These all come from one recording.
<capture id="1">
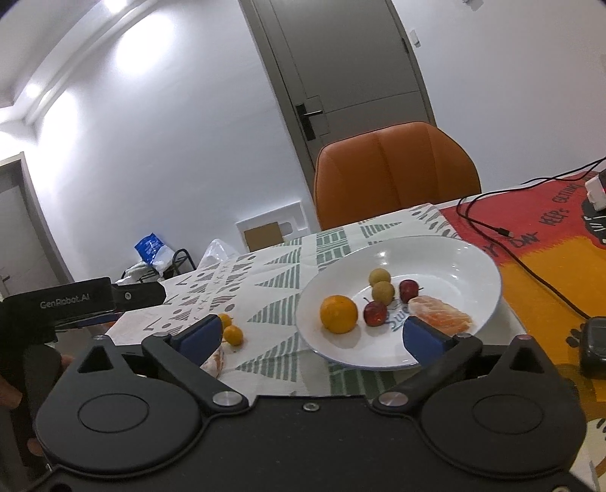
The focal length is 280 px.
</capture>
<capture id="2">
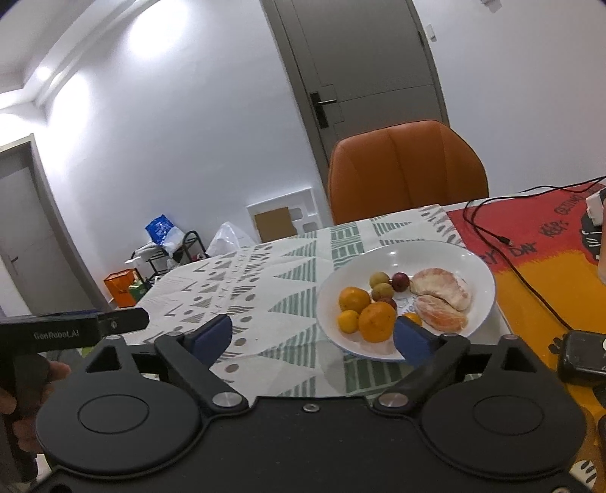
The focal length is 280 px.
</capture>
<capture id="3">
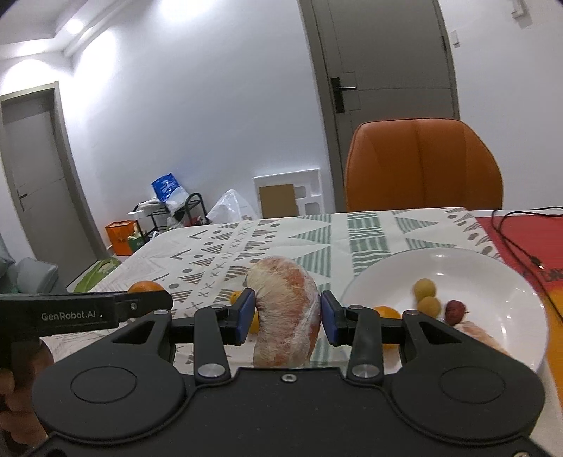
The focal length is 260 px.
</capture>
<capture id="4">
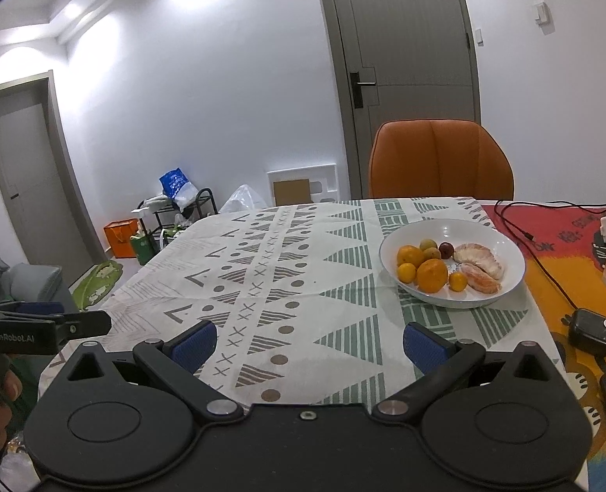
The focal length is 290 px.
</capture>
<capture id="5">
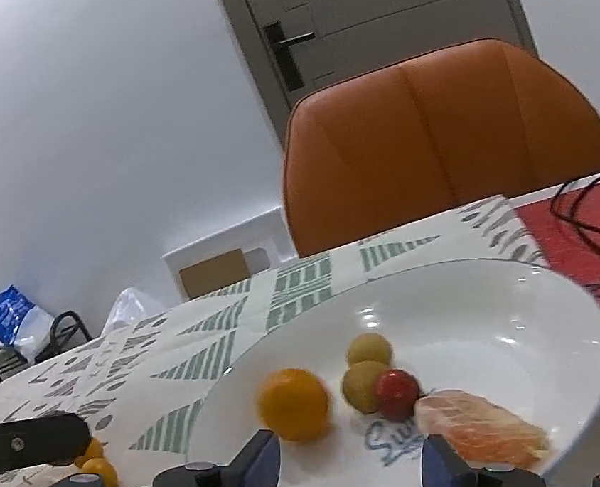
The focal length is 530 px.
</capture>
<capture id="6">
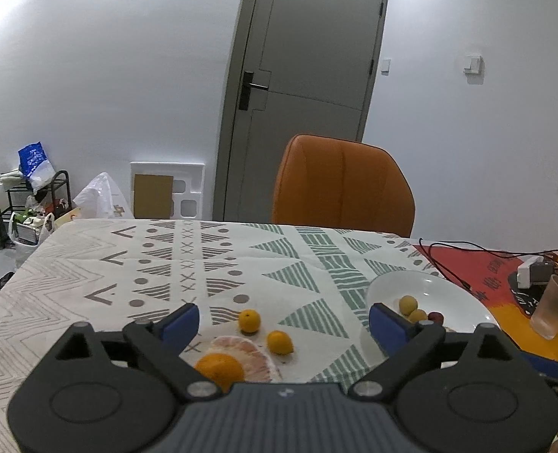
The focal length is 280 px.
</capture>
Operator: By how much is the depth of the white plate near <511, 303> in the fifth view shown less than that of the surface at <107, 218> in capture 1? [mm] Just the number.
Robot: 1647
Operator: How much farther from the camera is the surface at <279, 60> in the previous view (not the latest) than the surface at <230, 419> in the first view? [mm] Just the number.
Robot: 1588
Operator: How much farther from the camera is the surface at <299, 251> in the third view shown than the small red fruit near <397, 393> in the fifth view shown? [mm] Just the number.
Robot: 156
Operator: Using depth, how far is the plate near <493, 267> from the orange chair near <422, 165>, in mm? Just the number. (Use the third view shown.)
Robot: 525
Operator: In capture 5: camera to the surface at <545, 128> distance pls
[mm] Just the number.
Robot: 698
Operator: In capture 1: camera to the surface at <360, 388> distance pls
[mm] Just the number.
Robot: 215
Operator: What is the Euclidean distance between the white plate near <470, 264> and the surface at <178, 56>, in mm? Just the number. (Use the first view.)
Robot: 2053
